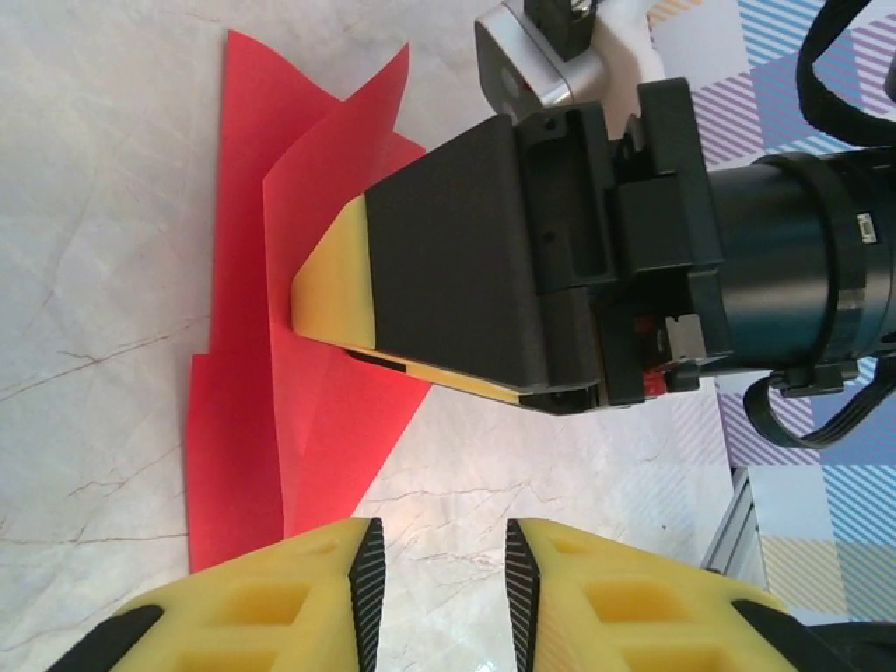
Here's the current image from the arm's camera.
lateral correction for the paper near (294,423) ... Left
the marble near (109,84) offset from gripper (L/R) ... Left: 8.4 cm
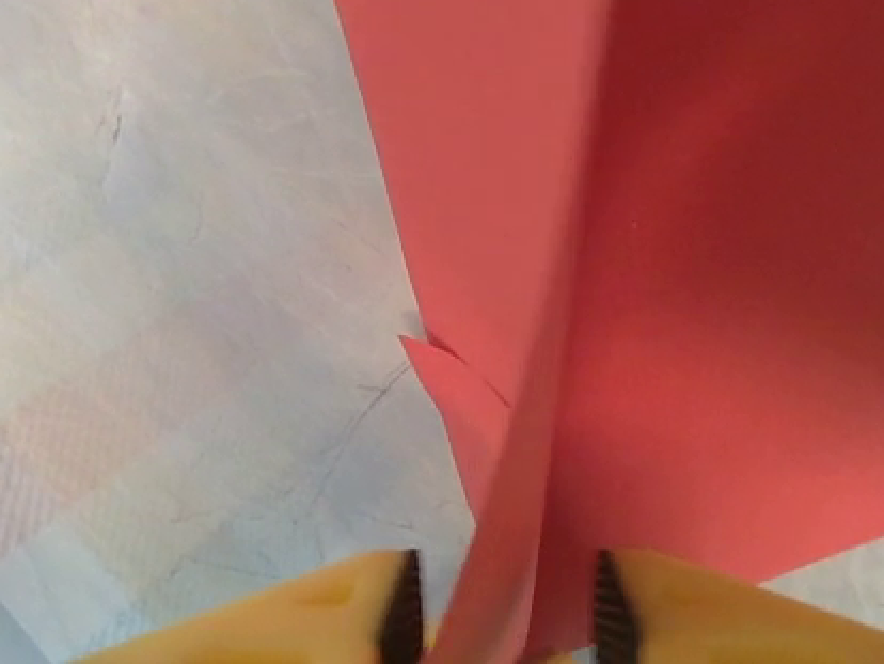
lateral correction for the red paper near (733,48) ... Right
